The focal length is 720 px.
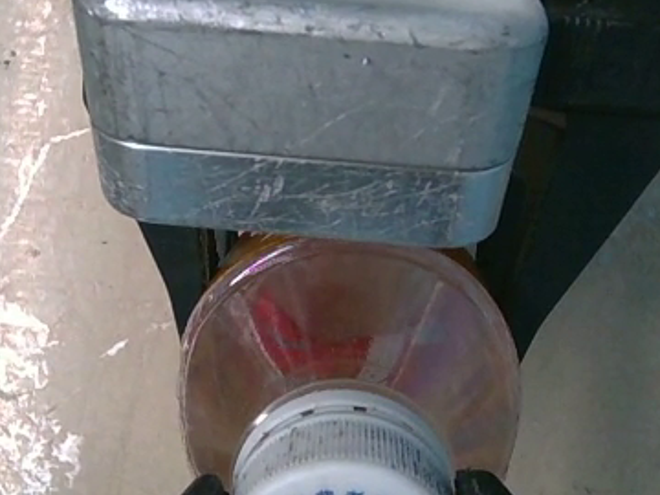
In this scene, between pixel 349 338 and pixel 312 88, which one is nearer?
pixel 312 88

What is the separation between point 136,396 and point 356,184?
223 mm

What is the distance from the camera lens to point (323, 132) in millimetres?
63

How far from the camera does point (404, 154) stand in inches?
2.53

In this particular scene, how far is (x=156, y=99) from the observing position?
0.204 feet

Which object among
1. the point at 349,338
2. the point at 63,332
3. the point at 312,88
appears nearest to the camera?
the point at 312,88

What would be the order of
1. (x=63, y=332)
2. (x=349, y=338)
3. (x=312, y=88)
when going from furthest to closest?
(x=63, y=332)
(x=349, y=338)
(x=312, y=88)

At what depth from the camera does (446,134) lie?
0.063 m

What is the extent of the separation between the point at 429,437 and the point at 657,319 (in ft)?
0.705

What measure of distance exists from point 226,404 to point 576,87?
0.257ft

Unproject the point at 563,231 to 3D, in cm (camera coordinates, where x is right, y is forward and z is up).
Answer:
(4.3, 13.3, 0.3)

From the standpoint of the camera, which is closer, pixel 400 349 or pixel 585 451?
pixel 400 349

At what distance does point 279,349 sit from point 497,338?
0.038m

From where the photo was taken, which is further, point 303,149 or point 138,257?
point 138,257

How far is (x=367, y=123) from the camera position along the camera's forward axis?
0.063m

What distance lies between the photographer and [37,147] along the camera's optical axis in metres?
0.266

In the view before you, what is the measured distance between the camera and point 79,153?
0.266 meters

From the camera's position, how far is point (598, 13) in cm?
6.6

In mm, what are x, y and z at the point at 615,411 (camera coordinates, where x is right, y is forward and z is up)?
(110, 274, -63)

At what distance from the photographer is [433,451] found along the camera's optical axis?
9.0cm

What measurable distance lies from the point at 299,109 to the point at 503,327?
7.5 centimetres

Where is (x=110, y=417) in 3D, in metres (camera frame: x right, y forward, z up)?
(-0.082, 0.267, -0.063)
